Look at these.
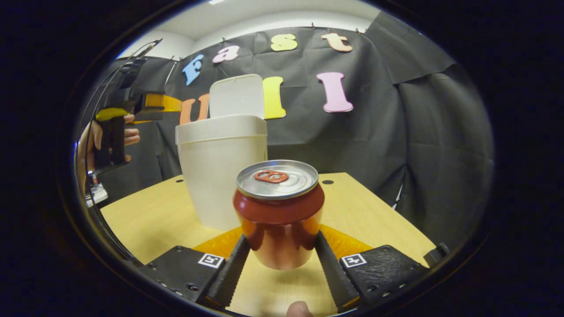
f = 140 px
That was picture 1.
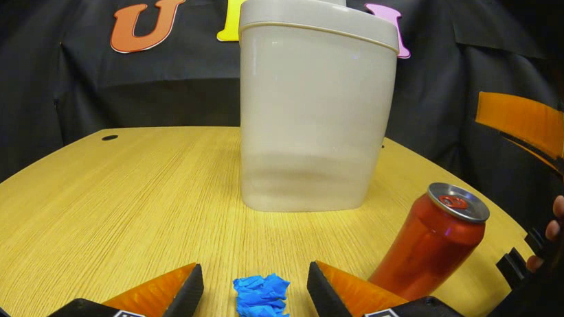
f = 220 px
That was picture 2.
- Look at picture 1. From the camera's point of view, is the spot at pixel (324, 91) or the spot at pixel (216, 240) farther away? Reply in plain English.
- Of the pair the spot at pixel (216, 240) and the spot at pixel (324, 91), the one farther out is the spot at pixel (324, 91).
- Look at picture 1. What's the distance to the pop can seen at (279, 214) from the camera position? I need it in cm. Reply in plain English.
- The pop can seen at (279, 214) sits 7.7 cm from the camera.
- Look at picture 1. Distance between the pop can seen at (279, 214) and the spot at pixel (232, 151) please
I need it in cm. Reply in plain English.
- Going straight from the pop can seen at (279, 214) to the spot at pixel (232, 151) covers 22.1 cm.
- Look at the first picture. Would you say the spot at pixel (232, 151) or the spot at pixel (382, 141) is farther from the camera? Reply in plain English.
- Seen from the camera, of the spot at pixel (232, 151) and the spot at pixel (382, 141) the further one is the spot at pixel (382, 141).
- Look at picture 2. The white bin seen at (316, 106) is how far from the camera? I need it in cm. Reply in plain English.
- The white bin seen at (316, 106) sits 22.7 cm from the camera.
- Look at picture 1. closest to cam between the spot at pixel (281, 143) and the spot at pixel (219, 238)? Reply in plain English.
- Between the spot at pixel (281, 143) and the spot at pixel (219, 238), the lens is nearest to the spot at pixel (219, 238).
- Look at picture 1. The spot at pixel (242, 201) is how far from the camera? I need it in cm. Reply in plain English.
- The estimated depth of the spot at pixel (242, 201) from the camera is 8.5 cm.
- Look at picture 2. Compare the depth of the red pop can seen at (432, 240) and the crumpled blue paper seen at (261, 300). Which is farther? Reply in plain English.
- Between the red pop can seen at (432, 240) and the crumpled blue paper seen at (261, 300), the object deeper in the scene is the crumpled blue paper.
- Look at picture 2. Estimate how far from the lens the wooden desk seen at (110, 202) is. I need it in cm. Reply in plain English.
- The depth at the wooden desk seen at (110, 202) is 23.3 cm.
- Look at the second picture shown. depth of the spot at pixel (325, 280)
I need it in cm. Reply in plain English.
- The distance from the camera to the spot at pixel (325, 280) is 11.7 cm.
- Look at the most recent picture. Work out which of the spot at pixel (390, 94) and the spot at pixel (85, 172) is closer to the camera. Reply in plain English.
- Of the spot at pixel (390, 94) and the spot at pixel (85, 172), the one in front from the camera's view is the spot at pixel (390, 94).
